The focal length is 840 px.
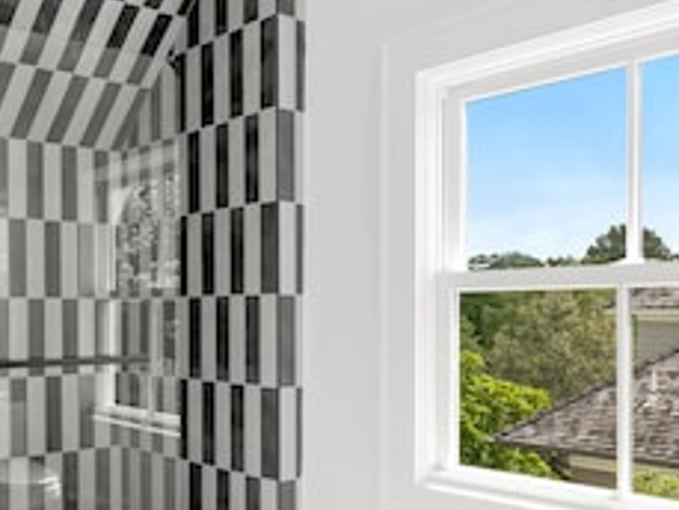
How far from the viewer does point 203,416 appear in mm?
2908

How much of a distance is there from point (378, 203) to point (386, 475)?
0.81 m

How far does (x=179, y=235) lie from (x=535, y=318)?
3.96 ft

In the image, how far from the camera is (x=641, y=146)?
7.56 feet

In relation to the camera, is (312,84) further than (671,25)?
Yes

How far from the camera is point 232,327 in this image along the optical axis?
286 centimetres

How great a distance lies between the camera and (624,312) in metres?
2.28

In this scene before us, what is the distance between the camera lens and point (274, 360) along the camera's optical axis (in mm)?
2749

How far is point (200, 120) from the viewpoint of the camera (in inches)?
118

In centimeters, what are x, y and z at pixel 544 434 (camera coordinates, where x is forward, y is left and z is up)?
(241, -51, -49)

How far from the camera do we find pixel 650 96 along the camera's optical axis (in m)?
2.30

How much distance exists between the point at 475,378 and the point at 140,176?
1257 millimetres

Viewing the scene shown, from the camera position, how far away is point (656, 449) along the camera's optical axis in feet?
7.32

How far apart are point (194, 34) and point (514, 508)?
1924mm

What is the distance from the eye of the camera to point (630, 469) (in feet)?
7.38

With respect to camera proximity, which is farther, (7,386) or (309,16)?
(309,16)

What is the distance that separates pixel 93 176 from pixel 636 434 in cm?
172

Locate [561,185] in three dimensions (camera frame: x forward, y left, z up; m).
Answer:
(2.45, -0.55, 0.17)

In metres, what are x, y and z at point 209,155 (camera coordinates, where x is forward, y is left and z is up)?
(2.97, 0.48, 0.35)

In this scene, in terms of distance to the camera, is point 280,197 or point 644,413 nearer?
point 644,413

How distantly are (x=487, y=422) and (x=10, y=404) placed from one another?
1417mm
